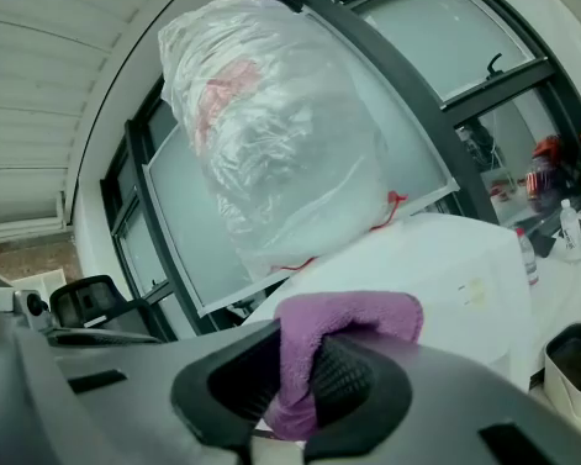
closer to viewer the purple cloth near <357, 312> vs the surface at <238, 265>: the purple cloth near <357, 312>
the upturned bottle near <276, 137> depth from viewpoint: 16.3 centimeters
depth order the surface at <212, 144> vs the surface at <154, 176> - farther: the surface at <154, 176>
the surface at <334, 63> depth from viewpoint: 17.1 centimeters
depth of the surface at <169, 222>: 123.2 centimeters
the surface at <189, 251> or the surface at <210, 348> farther away: the surface at <189, 251>
dist the upturned bottle near <276, 137> to the purple cloth near <357, 312>: 15.8 centimeters
spatial distance the surface at <189, 251> to the surface at <238, 265>: 42.1 centimeters
